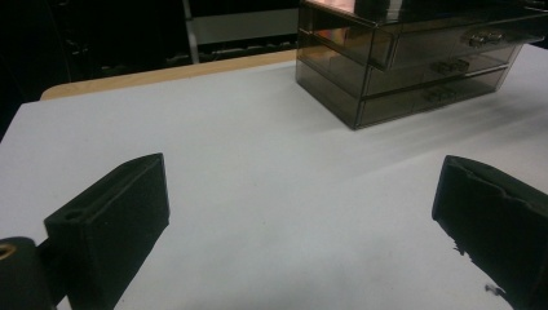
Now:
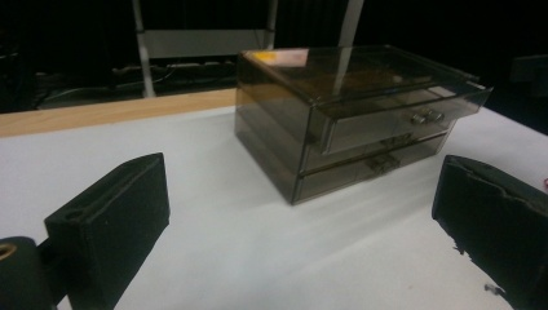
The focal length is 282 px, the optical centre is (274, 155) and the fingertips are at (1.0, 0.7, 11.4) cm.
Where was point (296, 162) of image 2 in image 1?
[358, 86]
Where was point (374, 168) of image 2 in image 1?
[430, 99]
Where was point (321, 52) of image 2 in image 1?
out of view
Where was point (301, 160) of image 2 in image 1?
[363, 84]
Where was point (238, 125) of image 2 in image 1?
[299, 72]
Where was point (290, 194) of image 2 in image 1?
[352, 119]
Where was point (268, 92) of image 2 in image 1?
[328, 29]
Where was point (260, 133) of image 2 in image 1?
[321, 72]
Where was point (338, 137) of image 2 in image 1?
[400, 53]
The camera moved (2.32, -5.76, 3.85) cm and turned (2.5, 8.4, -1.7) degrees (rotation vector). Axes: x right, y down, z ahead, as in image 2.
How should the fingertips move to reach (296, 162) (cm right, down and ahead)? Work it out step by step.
Same point in image 1: (358, 86)
Lens distortion: small
Corrected for the turn = (358, 86) rotated by (-2.5, -8.4, 1.7) degrees = (316, 103)
Disparity in y = 103 - 162 = -59 px
Pixels from centre = 103 - 155 = -52 px
Depth = (focal length × move down - pixels from centre × move ahead) / disparity = (282 × (-5.76) - (-52) × 3.85) / (-59) = (-1624.32 - (-200.2)) / (-59) = -1424.12 / (-59) = 24.1 cm
Right of the camera = (x - centre x) × depth / focal length = (296 - 274) × 24.1 / 282 = 1.9 cm
Down from the camera = (y - centre y) × depth / focal length = (162 - 155) × 24.1 / 282 = 0.6 cm
Offset = (right, down, depth) - fingertips = (1.9, 0.6, 24.1) - (1.0, 0.7, 11.4) = (0.9, -0.1, 12.7) cm
Between the fingers? no
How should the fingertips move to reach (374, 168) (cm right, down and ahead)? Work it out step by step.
Same point in image 1: (430, 99)
Lens distortion: small
Corrected for the turn = (430, 99) rotated by (-2.5, -8.4, 1.7) degrees = (380, 119)
Disparity in y = 119 - 168 = -49 px
Pixels from centre = 119 - 155 = -36 px
Depth = (focal length × move down - pixels from centre × move ahead) / disparity = (282 × (-5.76) - (-36) × 3.85) / (-49) = (-1624.32 - (-138.6)) / (-49) = -1485.72 / (-49) = 30.3 cm
Right of the camera = (x - centre x) × depth / focal length = (374 - 274) × 30.3 / 282 = 10.7 cm
Down from the camera = (y - centre y) × depth / focal length = (168 - 155) × 30.3 / 282 = 1.4 cm
Offset = (right, down, depth) - fingertips = (10.7, 1.4, 30.3) - (1.0, 0.7, 11.4) = (9.7, 0.7, 18.9) cm
Between the fingers? no
